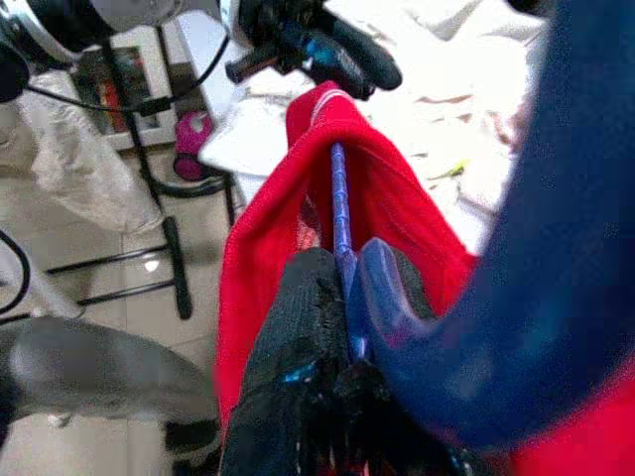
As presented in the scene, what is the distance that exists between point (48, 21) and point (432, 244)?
1.001ft

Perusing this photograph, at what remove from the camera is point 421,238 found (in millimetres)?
142

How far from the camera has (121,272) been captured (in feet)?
3.823

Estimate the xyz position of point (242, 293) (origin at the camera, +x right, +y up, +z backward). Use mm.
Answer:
(-25, -20, -135)

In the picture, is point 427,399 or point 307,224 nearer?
point 427,399

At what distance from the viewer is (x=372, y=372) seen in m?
0.064

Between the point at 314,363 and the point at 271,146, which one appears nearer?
the point at 314,363

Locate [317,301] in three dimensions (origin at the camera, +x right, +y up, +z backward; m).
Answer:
(0.000, -0.011, -0.066)

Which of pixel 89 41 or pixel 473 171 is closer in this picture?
pixel 89 41

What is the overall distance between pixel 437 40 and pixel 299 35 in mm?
321

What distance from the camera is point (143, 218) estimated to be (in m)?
0.827

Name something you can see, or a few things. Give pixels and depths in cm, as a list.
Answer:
- thin blue bar (339, 208): 11.6 cm

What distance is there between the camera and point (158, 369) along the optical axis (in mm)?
468

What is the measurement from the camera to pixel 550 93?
1.97 inches

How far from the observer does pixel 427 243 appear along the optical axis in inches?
5.60

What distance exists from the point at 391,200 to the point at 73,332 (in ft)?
1.261

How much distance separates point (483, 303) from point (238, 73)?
254mm

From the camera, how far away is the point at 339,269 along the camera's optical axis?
82 mm
